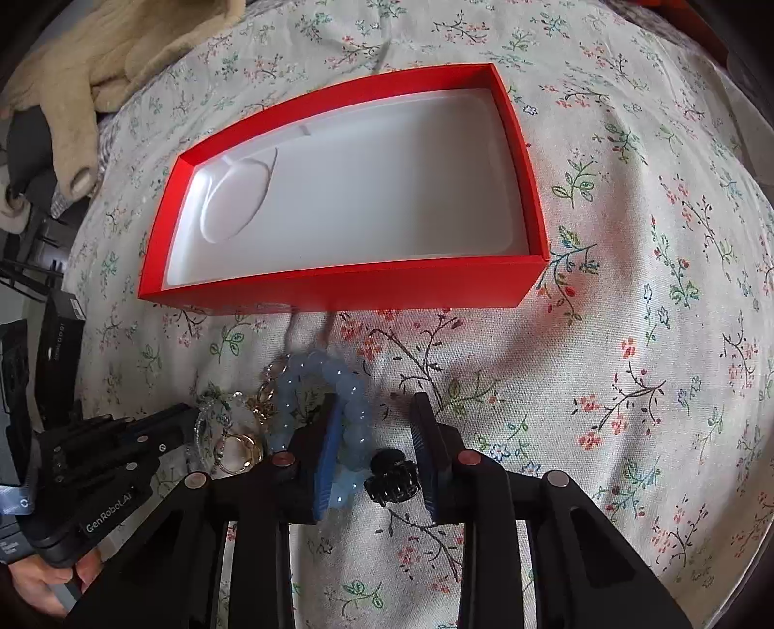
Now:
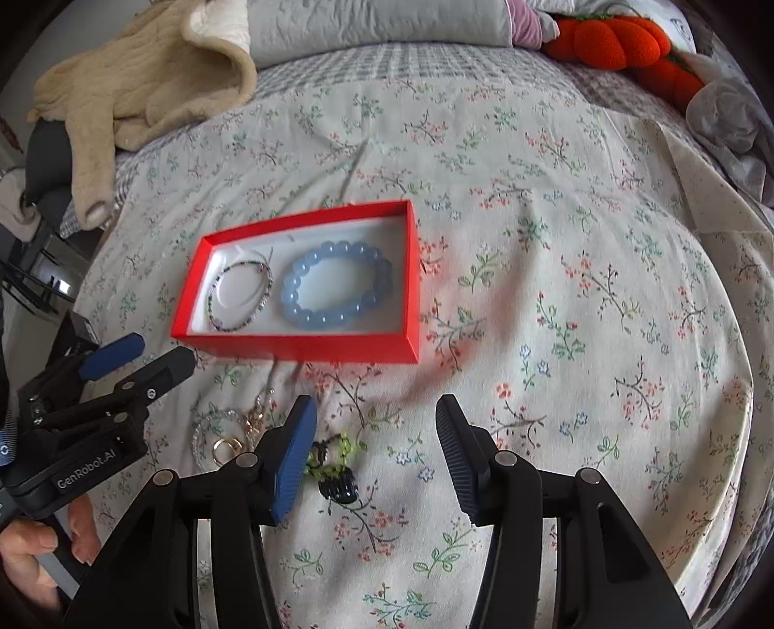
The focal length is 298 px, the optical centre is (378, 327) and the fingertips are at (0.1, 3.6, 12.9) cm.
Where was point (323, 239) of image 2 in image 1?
[355, 128]
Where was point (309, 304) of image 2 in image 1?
[341, 223]
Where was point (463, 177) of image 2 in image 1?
[524, 74]
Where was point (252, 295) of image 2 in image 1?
[250, 217]
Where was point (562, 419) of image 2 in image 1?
[680, 385]
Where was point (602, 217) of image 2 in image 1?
[684, 142]
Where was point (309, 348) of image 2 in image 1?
[345, 289]
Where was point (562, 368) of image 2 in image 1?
[680, 319]
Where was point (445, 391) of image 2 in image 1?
[561, 350]
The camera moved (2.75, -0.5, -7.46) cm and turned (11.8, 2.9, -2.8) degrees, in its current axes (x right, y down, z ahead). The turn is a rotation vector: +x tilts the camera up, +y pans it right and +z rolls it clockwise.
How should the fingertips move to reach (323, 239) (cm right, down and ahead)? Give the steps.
Same point in image 1: (355, 128)
Lens distortion: too large to triangulate
Depth by eye ≈ 20.4 cm
Right of the camera ≈ -3.9 cm
Down from the camera ≈ -6.2 cm
From the fingertips = (right, down, depth) - fingertips = (-3.9, -6.2, 20.4) - (0.1, 3.6, 12.9) = (-4.0, -9.8, 7.5) cm
If I closed now, would that point be between the fingertips? no
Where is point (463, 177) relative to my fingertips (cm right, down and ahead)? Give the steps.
Same point in image 1: (524, 74)
Lens distortion: too large to triangulate
Depth by eye ≈ 25.8 cm
Right of the camera ≈ 8.3 cm
Down from the camera ≈ -14.6 cm
From the fingertips = (right, down, depth) - fingertips = (8.3, -14.6, 25.8) - (0.1, 3.6, 12.9) = (8.2, -18.2, 12.9) cm
If I closed now, would that point be between the fingertips? no
